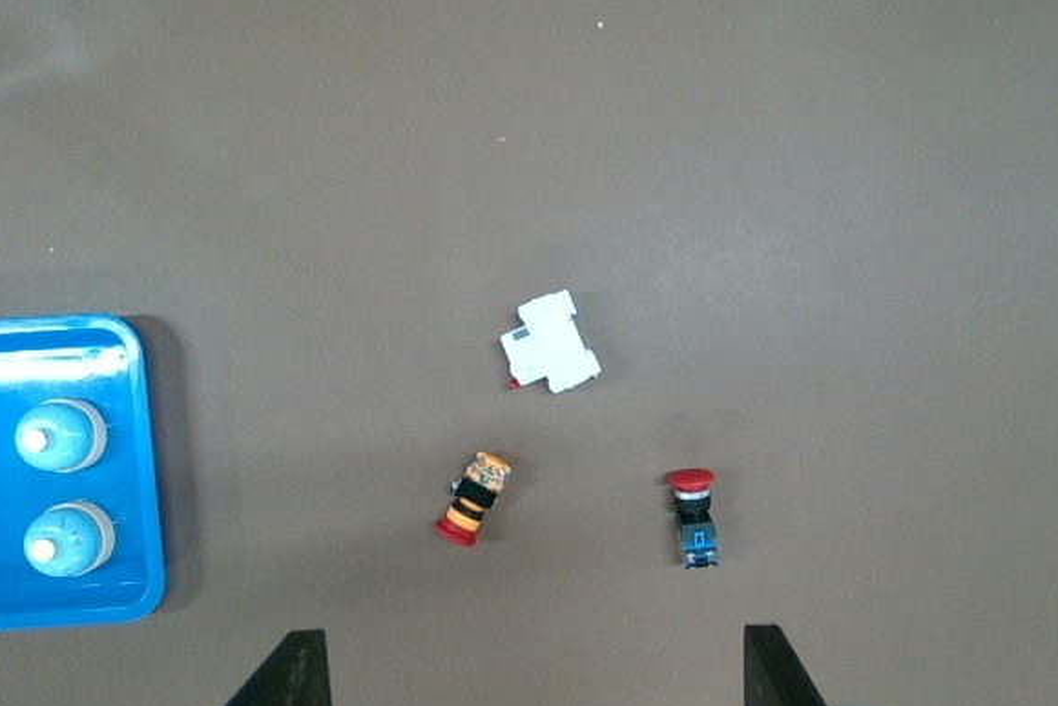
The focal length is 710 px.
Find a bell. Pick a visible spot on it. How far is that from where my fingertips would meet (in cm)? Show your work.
Where the fingertips would meet: pixel (535, 639), depth ≈ 16.4 cm
Bell: pixel (68, 537), depth ≈ 58.5 cm
Ahead = object depth - fingertip depth = 58.5 - 16.4 = 42.1 cm
Right of the fingertips ≈ -41.9 cm
Down from the fingertips ≈ 7.0 cm
Total distance = √(ahead² + right² + down²) = √(42.1² + (-41.9)² + 7.0²) = 59.8 cm
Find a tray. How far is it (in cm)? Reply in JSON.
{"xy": [150, 491], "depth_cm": 58.9}
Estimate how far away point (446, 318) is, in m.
0.610
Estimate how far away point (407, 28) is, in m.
0.596
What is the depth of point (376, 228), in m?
0.606
